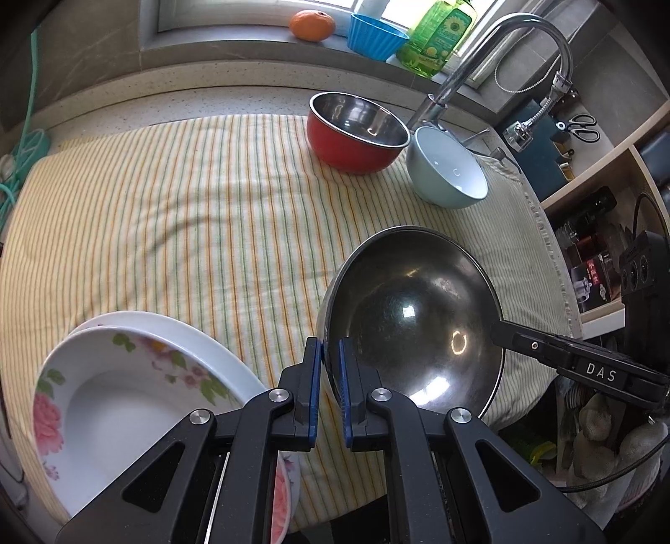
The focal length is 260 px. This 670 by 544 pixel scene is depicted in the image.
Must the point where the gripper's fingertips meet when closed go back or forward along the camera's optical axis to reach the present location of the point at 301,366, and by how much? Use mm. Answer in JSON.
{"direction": "back", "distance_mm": 31}

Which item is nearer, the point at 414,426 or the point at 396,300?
the point at 414,426

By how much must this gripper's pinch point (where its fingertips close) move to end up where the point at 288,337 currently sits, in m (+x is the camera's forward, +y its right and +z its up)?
(0.056, -0.031, -0.009)

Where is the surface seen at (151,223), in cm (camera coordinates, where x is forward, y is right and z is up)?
(17.4, -15.0, 4.6)

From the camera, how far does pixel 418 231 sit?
0.546 ft

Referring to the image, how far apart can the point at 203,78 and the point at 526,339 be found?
510 millimetres

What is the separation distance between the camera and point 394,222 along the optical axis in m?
0.257

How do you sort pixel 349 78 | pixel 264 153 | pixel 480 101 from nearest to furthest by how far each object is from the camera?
1. pixel 264 153
2. pixel 349 78
3. pixel 480 101

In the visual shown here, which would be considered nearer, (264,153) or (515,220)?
(264,153)

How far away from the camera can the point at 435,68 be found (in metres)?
0.362

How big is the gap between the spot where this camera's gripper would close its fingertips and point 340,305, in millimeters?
35

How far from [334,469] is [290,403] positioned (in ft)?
0.459

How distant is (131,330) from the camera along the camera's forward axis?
10.5 centimetres

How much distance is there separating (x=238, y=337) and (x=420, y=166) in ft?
0.767

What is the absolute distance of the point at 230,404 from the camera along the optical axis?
0.115 metres

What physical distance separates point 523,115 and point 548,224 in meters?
0.306

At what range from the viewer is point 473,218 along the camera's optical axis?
31.7 centimetres

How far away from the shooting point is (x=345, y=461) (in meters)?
0.167

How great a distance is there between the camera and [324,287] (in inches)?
8.23

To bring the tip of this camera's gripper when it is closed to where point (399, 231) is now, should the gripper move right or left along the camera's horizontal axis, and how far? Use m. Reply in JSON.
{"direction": "right", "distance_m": 0.045}

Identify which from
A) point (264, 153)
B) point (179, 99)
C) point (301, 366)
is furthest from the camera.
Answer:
point (179, 99)

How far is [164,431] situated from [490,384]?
0.224 metres

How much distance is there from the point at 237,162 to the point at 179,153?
6.6cm

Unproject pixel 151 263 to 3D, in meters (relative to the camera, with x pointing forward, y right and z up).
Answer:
(0.166, -0.140, 0.011)

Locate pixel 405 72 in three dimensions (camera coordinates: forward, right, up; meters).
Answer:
(0.362, 0.143, 0.397)

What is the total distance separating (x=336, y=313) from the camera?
15.6 centimetres

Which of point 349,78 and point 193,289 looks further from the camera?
point 349,78
